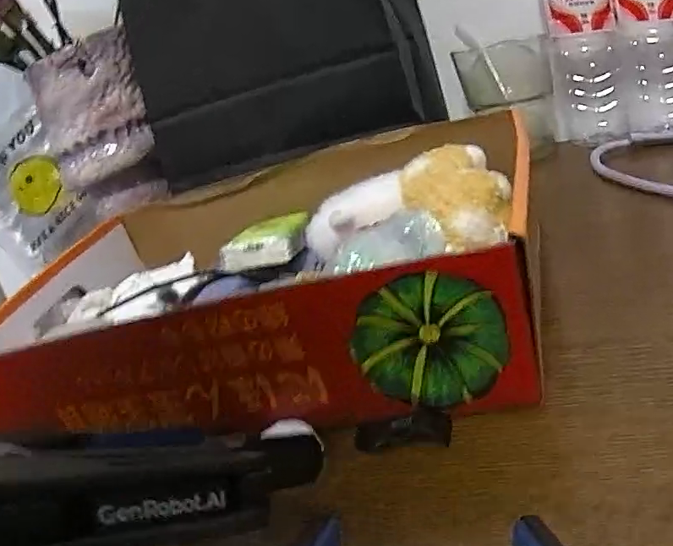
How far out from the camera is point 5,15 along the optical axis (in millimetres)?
525

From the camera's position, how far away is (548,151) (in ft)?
1.733

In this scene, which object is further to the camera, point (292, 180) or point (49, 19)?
point (49, 19)

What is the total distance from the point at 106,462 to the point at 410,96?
405 millimetres

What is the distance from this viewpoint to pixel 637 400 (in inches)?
8.33

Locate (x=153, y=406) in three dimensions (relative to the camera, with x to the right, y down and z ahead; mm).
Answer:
(-85, 58, 275)

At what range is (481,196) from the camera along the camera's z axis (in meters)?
0.327

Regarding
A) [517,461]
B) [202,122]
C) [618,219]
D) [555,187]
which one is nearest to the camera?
[517,461]

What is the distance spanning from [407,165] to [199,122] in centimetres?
25.5

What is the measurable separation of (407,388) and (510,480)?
0.055m

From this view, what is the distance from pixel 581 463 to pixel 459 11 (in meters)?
0.478

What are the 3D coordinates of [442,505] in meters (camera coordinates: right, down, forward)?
(0.035, 0.078, 0.199)

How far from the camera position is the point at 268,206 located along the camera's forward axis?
1.532 feet

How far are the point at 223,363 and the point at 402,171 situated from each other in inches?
7.36

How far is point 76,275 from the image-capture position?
446 millimetres

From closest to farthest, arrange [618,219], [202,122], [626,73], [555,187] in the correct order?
[618,219] → [555,187] → [626,73] → [202,122]

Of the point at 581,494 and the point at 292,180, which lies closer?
the point at 581,494

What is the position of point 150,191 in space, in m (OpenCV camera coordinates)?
(-0.196, -0.089, 0.639)

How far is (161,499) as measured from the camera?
0.481 feet

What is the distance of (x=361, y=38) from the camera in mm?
477

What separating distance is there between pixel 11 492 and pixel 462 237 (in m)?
0.253

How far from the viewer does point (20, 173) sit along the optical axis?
2.249 feet

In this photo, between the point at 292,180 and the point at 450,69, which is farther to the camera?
the point at 450,69
